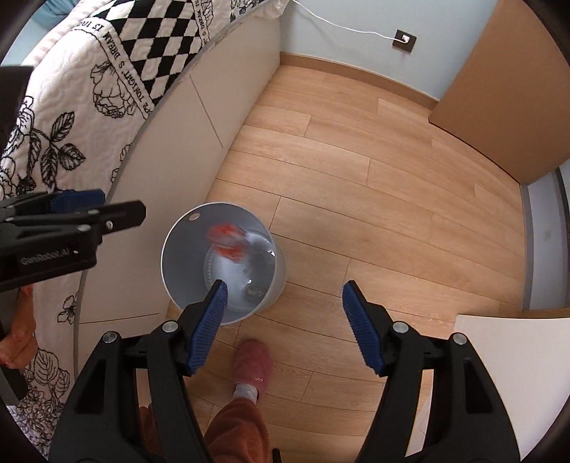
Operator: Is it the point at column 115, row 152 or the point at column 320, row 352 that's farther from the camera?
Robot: The point at column 320, row 352.
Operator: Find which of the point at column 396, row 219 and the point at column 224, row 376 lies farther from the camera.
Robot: The point at column 396, row 219.
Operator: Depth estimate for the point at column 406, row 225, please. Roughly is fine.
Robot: 660 millimeters.
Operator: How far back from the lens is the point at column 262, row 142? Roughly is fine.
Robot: 741 millimeters.
